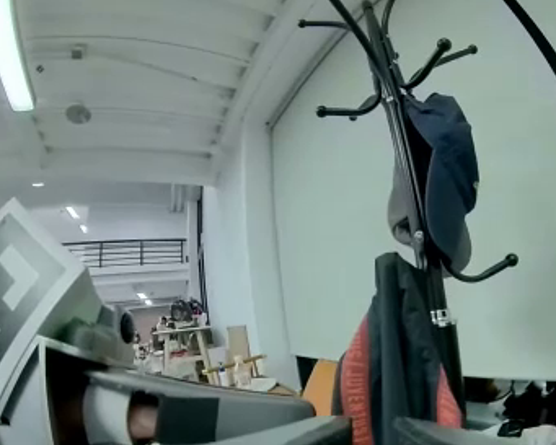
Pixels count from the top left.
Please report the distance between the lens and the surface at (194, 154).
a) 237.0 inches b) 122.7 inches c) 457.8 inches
b
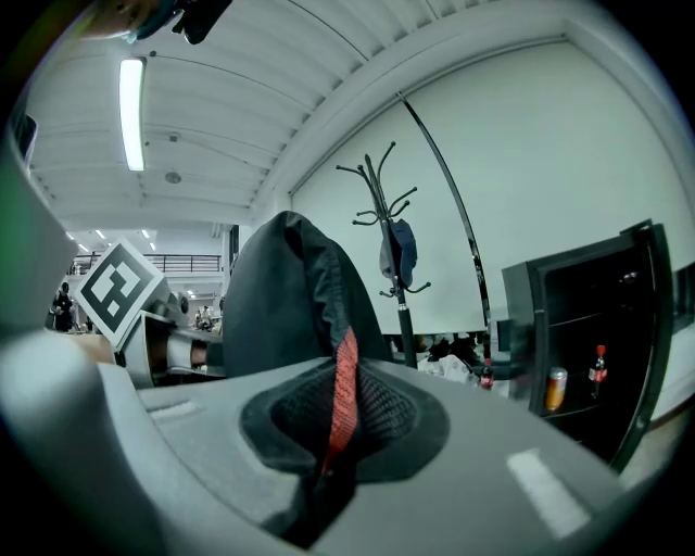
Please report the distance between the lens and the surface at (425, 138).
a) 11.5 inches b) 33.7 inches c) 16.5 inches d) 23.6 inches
b
